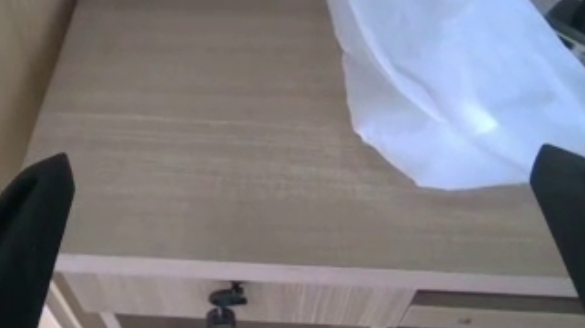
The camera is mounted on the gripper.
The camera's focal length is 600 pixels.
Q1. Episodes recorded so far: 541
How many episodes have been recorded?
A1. So far, 541 episodes have been recorded.

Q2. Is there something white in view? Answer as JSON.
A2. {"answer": "yes"}

Q3. Please compare the surface at 164,11 and the surface at 336,147 and say which is nearer to the camera.
A3. Looks like the surface at 336,147.

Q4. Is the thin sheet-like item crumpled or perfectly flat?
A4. Loosely crumpled

Q5. how far away is the surface at 277,292 from the camera in this shot
A5. It's roughly 48.0 cm from the lens.

Q6. Depth estimate for the bag located at 446,37, please.
A6. Close to 42.8 cm.

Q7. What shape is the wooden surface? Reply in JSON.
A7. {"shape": "rectangular"}

